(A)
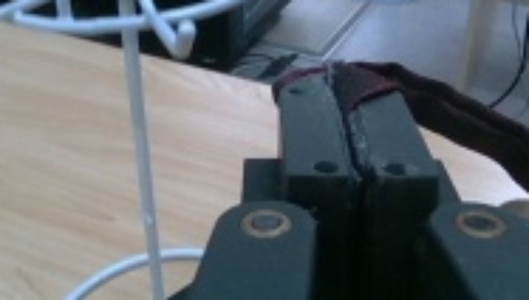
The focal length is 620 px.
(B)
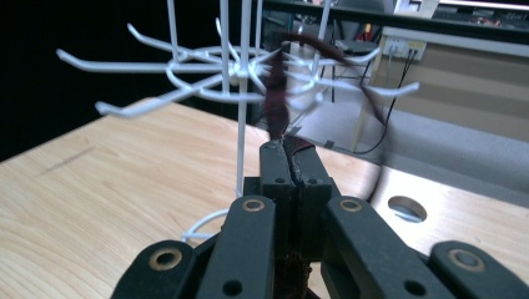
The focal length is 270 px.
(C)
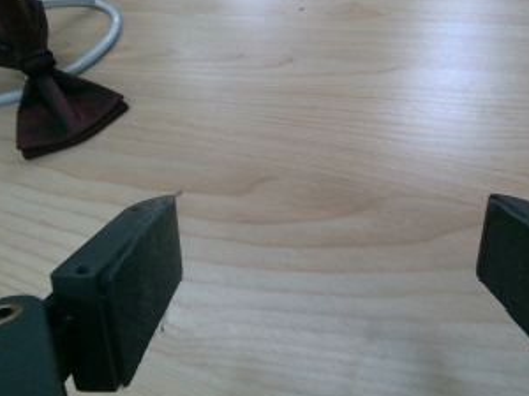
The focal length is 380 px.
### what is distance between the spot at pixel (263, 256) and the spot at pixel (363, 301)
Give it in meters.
They're about 0.043 metres apart.

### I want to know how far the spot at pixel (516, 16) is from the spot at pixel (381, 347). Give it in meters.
~0.231 metres

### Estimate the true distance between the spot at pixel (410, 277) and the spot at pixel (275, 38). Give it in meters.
0.184 metres

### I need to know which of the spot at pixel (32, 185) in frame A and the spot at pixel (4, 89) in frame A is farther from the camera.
The spot at pixel (4, 89) in frame A is the more distant one.

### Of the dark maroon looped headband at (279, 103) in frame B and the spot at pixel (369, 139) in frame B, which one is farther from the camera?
The spot at pixel (369, 139) in frame B is further.

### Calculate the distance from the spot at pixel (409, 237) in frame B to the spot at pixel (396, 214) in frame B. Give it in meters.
The distance is about 0.039 metres.

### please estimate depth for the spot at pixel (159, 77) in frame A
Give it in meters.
Maybe 0.521 metres.

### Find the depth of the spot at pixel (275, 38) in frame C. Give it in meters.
That's 0.254 metres.

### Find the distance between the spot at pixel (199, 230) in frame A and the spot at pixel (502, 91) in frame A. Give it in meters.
Just about 1.750 metres.

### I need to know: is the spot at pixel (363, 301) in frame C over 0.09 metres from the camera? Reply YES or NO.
YES

